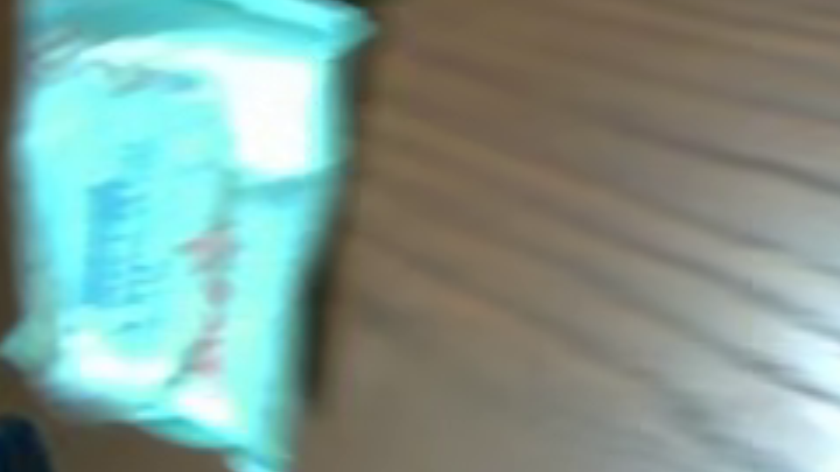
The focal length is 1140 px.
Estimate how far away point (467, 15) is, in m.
0.240
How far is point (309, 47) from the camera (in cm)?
23.8
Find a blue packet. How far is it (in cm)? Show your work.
Pixel: (183, 75)
Edge pixels: (14, 166), (327, 224)
Apparent size = √((327 - 14)² + (224 - 166)²) = 318 px
Physical size ≈ 7.2 cm
Depth = focal length × physical size / apparent size = 1140 × 7.2 / 318 = 25.8 cm
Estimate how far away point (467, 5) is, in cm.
23.9
